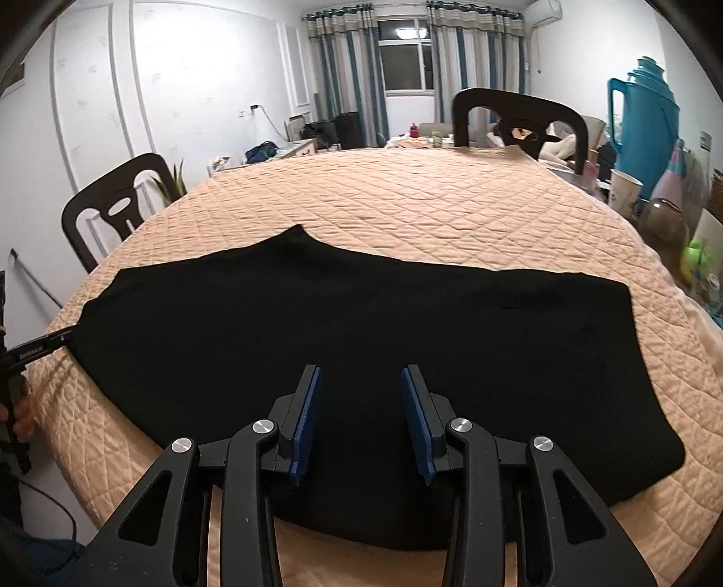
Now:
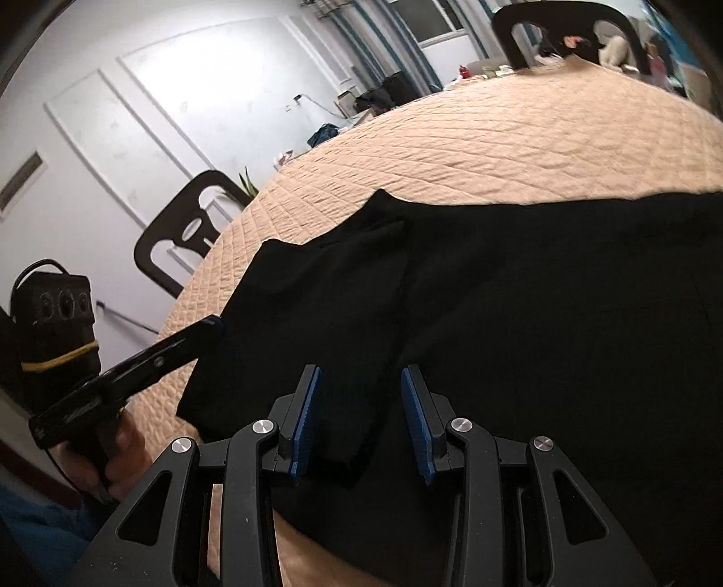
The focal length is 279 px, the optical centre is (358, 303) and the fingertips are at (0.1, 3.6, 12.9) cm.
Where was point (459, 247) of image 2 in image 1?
[346, 282]
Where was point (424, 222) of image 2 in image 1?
[325, 259]
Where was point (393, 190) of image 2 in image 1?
[308, 227]
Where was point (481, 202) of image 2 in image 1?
[373, 252]
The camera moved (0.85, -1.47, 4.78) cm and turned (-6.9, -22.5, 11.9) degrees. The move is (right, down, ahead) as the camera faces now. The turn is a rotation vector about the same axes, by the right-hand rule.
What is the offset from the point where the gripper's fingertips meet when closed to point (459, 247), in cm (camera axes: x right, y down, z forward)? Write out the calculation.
Same point in image 1: (346, 282)
Lens distortion: too large to triangulate
Estimated depth ≈ 15.2 cm
Right of the camera ≈ 5.9 cm
Down from the camera ≈ -3.2 cm
From the fingertips = (right, down, depth) − fingertips = (5.9, -3.2, 15.2) − (0.1, 3.6, 12.9) = (5.8, -6.8, 2.3) cm
Between the fingers? no
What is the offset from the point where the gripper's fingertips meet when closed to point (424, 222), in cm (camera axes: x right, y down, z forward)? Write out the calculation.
Same point in image 1: (325, 259)
Lens distortion: small
With the camera's turn undone = (325, 259) rotated by (6.9, 22.5, -11.9) degrees = (424, 218)
Parallax in y = 218 − 222 = -4 px, too small to triangulate
Estimated depth ≈ 17.5 cm
Right of the camera ≈ 4.4 cm
Down from the camera ≈ -5.3 cm
From the fingertips = (right, down, depth) − fingertips = (4.4, -5.3, 17.5) − (0.1, 3.6, 12.9) = (4.3, -8.9, 4.6) cm
Between the fingers? no
